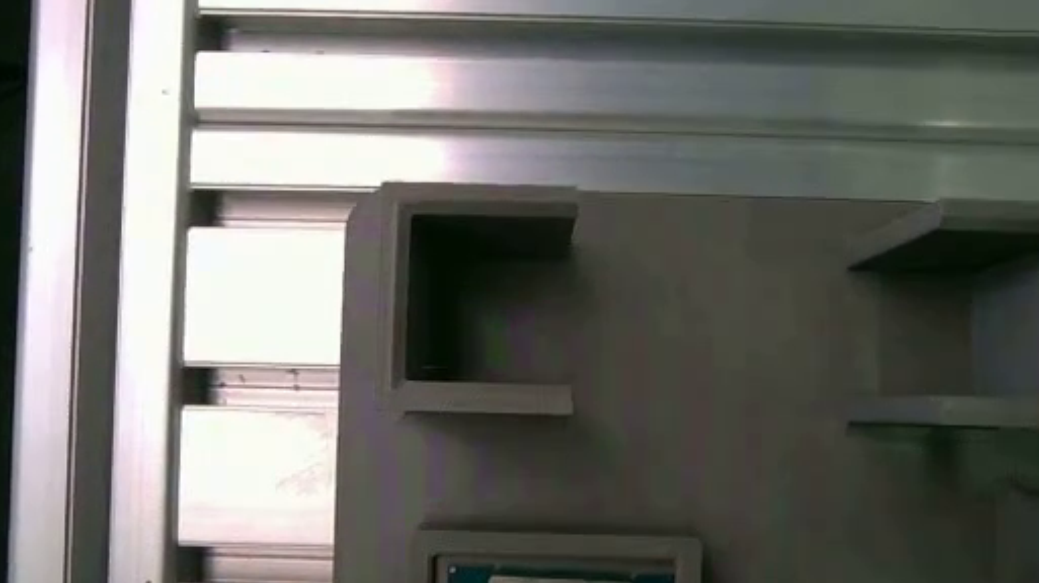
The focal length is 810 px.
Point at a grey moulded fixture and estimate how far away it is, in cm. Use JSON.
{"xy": [1001, 302], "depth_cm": 16.0}
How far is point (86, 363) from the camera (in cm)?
17.9
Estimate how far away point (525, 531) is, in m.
0.171
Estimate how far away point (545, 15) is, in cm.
18.1
